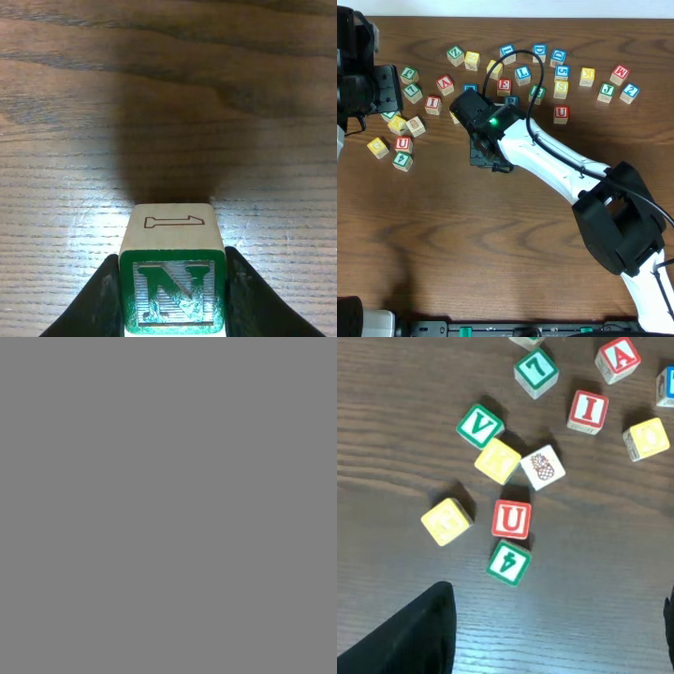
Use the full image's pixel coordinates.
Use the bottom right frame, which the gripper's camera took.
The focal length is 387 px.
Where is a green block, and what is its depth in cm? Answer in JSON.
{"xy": [510, 564], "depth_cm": 32.6}
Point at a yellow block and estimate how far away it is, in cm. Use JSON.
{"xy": [448, 521], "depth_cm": 32.5}
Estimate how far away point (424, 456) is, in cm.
35.8
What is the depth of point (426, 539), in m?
0.351
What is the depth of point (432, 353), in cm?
36.8
